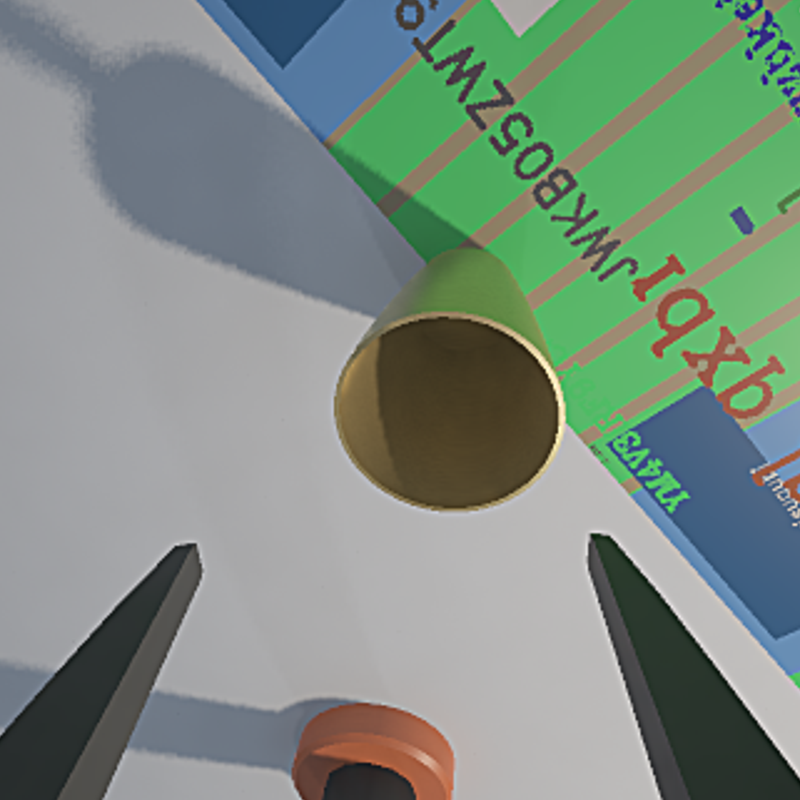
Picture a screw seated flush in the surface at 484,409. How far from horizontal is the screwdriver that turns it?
Approx. 6°.
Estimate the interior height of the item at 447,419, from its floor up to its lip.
Approx. 8.3 centimeters.
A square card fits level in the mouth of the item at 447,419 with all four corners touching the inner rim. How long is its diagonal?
Approx. 5.5 centimeters.
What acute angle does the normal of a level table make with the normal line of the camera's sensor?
Approx. 30°.
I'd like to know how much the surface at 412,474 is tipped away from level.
Approx. 87°.
